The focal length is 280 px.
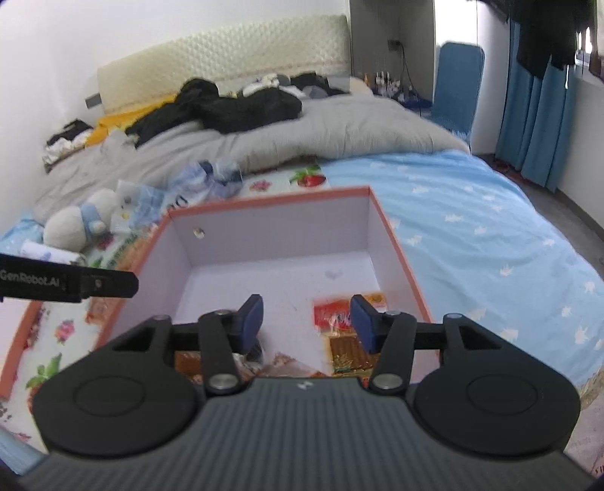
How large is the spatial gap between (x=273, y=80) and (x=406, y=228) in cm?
123.4

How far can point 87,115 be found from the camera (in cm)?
156.8

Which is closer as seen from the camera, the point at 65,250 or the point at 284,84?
the point at 65,250

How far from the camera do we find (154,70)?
1459mm

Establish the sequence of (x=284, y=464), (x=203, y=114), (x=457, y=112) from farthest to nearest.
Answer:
1. (x=457, y=112)
2. (x=203, y=114)
3. (x=284, y=464)

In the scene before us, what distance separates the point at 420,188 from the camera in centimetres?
58.1

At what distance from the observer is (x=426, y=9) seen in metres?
1.184

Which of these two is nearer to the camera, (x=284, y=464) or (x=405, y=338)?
(x=284, y=464)

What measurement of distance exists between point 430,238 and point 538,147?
5.955 ft

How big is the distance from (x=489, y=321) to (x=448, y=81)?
155.6 cm

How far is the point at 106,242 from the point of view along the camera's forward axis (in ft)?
1.748

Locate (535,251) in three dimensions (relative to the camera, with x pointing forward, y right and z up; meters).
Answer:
(0.387, 0.421, -0.032)

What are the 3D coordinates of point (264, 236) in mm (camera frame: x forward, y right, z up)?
(422, -63, -3)

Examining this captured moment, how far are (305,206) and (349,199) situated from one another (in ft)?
0.203

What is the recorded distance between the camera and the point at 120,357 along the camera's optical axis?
0.184 ft

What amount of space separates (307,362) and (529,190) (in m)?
2.088

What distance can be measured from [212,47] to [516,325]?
199.9 cm

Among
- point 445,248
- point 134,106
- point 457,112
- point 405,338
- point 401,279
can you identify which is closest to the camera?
point 405,338

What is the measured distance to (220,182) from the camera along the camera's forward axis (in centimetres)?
56.8

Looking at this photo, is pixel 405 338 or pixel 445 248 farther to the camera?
pixel 445 248

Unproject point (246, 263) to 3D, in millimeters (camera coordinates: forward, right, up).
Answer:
(451, -97, -47)

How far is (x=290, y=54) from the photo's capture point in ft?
5.186

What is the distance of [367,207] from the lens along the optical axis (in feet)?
1.293
